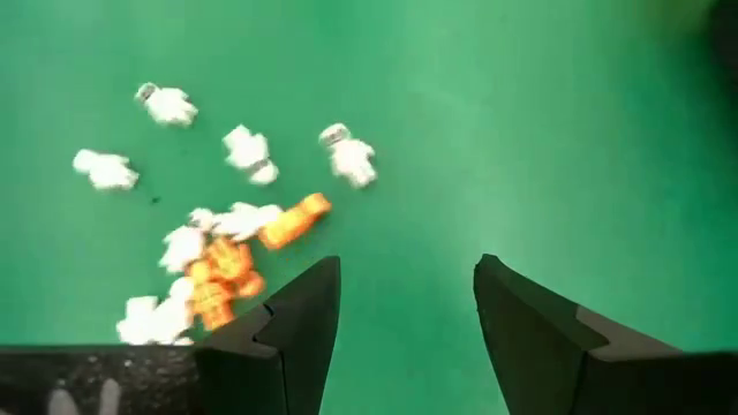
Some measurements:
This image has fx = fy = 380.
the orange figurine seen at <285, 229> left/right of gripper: left
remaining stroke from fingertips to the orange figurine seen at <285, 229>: 3 in
